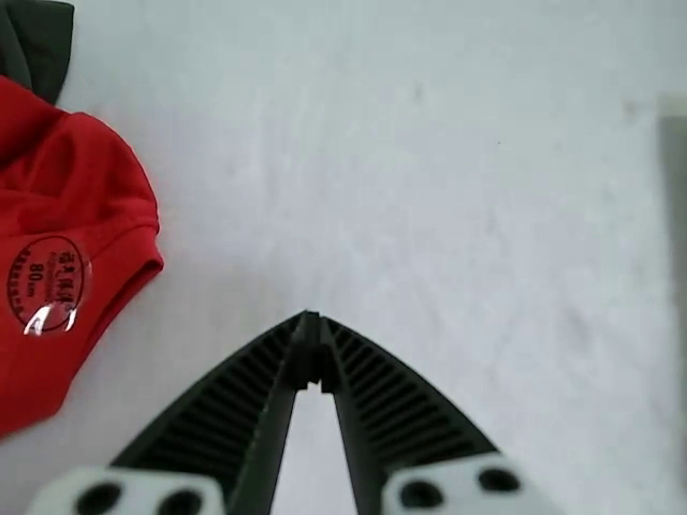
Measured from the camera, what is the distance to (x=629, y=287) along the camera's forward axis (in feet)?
0.544

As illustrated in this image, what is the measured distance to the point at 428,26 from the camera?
0.198 meters

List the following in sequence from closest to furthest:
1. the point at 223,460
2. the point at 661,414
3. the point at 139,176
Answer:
the point at 223,460
the point at 661,414
the point at 139,176

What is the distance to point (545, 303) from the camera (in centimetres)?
16.7

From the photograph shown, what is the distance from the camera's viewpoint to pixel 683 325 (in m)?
0.161

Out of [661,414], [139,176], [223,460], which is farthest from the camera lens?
[139,176]

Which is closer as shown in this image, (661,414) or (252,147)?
(661,414)

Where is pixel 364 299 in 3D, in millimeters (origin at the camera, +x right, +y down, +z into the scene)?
(8, 15, 172)

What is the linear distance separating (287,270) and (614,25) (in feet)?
0.527

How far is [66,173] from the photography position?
0.173m

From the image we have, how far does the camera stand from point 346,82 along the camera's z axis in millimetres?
195

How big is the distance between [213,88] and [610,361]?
0.180m

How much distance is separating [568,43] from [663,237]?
83mm

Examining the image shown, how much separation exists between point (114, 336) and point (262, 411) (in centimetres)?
10.7

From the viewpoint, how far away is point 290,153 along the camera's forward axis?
0.620 feet

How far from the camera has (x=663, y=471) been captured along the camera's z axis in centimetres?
15.1

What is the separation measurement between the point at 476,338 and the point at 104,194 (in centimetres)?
14.3

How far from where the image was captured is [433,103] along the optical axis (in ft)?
0.621

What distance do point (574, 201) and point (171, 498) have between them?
0.524 ft

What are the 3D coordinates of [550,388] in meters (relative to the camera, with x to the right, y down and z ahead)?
(0.068, 0.043, 0.160)

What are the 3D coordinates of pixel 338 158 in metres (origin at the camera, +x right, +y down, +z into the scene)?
(-0.002, -0.038, 0.187)

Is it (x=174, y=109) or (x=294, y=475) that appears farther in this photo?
(x=174, y=109)

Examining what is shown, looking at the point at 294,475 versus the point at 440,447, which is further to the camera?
the point at 294,475
